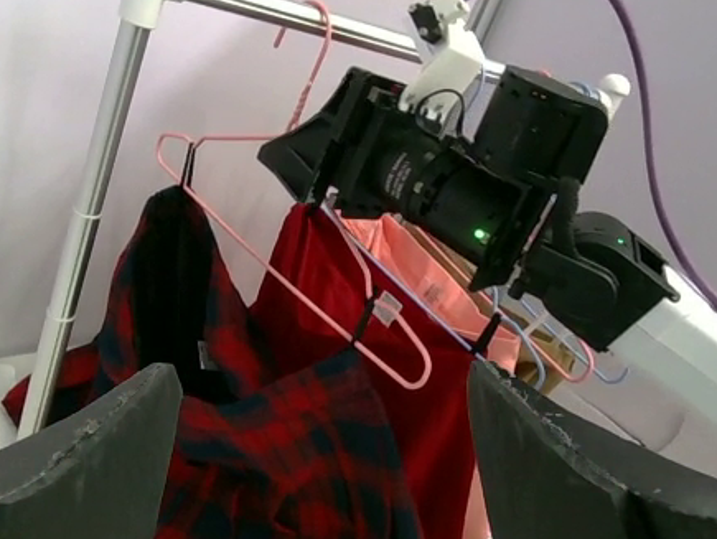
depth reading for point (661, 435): 864 mm
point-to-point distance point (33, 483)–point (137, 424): 38 mm
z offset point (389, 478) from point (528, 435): 439 mm
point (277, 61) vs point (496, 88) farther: point (277, 61)
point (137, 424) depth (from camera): 115 mm
